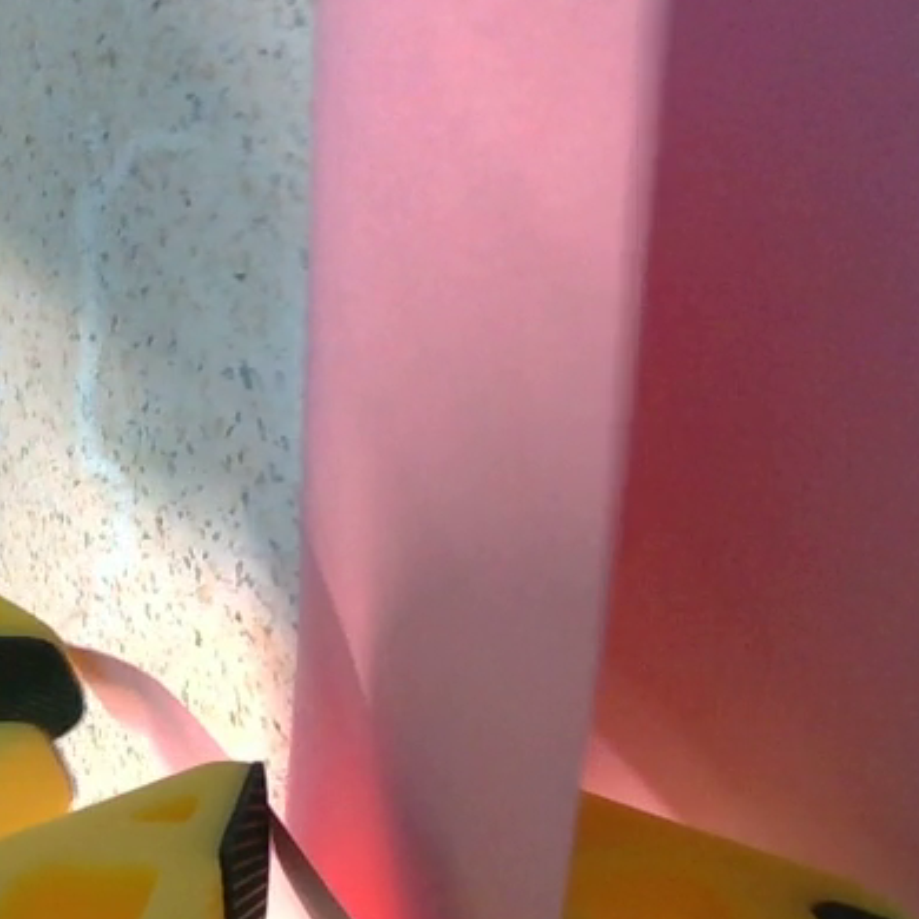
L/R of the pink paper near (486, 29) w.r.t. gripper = right
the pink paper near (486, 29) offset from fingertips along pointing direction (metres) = 0.042
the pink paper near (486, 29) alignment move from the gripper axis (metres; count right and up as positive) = [0.014, 0.070]
